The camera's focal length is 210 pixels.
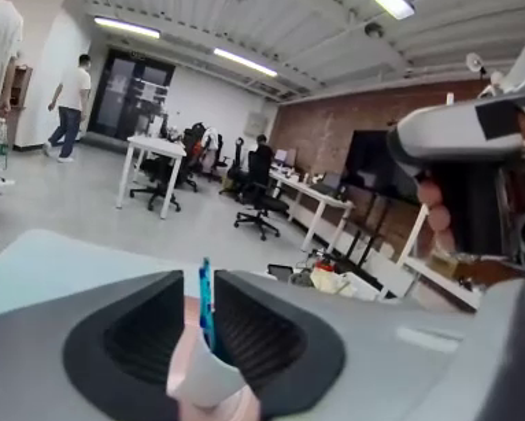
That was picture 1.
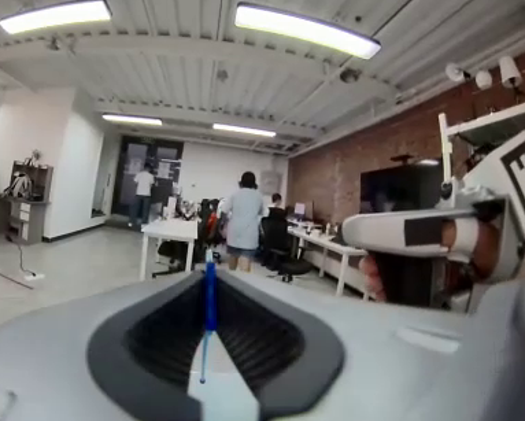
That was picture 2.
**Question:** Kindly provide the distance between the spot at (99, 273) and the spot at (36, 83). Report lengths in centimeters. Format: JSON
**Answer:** {"answer_cm": 363}

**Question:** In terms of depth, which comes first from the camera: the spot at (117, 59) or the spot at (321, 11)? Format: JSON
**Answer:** {"answer": "spot at (321, 11)"}

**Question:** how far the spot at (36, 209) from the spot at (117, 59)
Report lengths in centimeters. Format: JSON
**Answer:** {"answer_cm": 261}

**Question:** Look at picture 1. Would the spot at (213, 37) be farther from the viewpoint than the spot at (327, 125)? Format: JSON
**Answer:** {"answer": false}

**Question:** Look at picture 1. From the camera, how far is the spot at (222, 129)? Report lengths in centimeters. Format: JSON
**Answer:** {"answer_cm": 434}

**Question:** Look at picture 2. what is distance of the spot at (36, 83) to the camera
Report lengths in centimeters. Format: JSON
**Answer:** {"answer_cm": 179}

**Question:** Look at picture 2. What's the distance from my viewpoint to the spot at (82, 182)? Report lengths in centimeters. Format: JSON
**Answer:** {"answer_cm": 304}

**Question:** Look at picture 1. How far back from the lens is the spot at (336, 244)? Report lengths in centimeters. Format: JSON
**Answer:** {"answer_cm": 314}

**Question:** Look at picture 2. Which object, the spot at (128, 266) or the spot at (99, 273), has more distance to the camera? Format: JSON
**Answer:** {"answer": "spot at (128, 266)"}

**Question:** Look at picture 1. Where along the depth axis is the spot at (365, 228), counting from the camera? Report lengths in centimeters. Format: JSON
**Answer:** {"answer_cm": 236}

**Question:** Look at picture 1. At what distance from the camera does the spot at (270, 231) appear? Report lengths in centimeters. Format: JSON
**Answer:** {"answer_cm": 312}

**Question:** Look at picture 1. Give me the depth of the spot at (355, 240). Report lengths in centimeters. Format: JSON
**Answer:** {"answer_cm": 257}

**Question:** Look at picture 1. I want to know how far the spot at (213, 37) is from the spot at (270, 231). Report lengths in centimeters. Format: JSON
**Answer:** {"answer_cm": 347}

